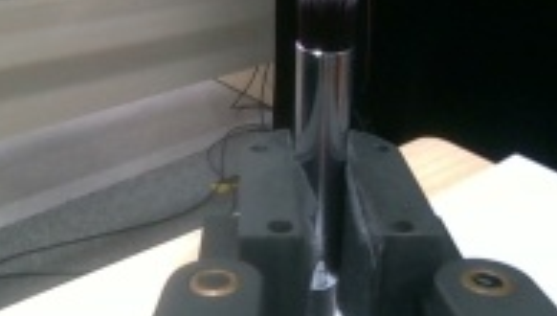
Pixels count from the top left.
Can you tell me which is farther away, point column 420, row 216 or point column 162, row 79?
Point column 162, row 79.
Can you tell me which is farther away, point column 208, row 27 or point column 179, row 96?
Point column 179, row 96.
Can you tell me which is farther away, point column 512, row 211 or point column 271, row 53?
Point column 271, row 53.
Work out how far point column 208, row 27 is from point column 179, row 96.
0.53 m.
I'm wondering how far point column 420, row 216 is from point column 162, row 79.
1.66 m.
